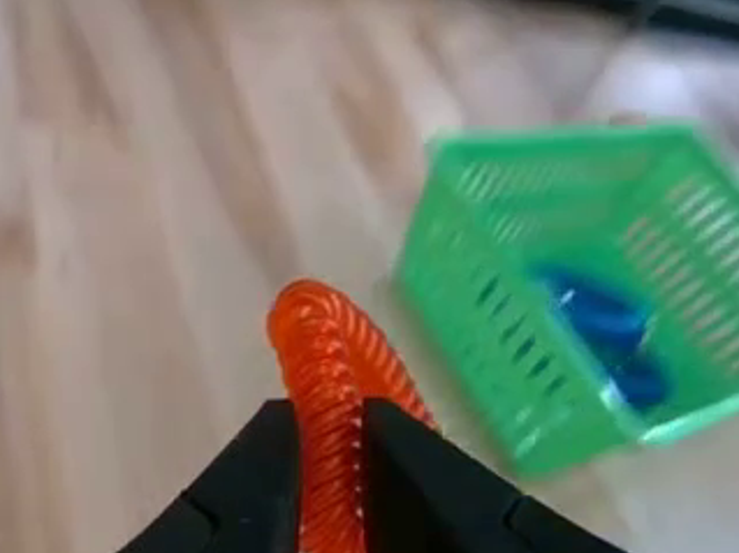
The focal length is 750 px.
range point (582,160) to point (392,332) (millimetres): 102
point (413,181) depth from viewpoint (millimetres): 329
depth to point (144,362) (millimetres): 214
estimated depth of point (392,332) (millimetres): 267
which farther point (710,262) or point (218,325): point (710,262)
point (582,160) distance to camera (millimetres): 301
3D distance between point (413,181) and point (144,362) (millimetres): 156
